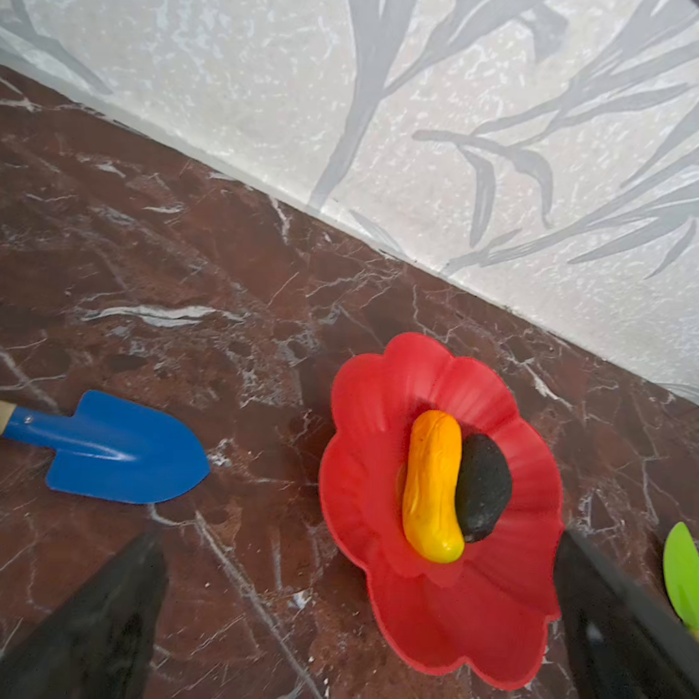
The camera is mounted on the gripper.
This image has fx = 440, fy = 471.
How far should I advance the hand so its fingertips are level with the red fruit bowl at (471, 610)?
approx. 145 millimetres
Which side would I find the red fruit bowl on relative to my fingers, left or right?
right
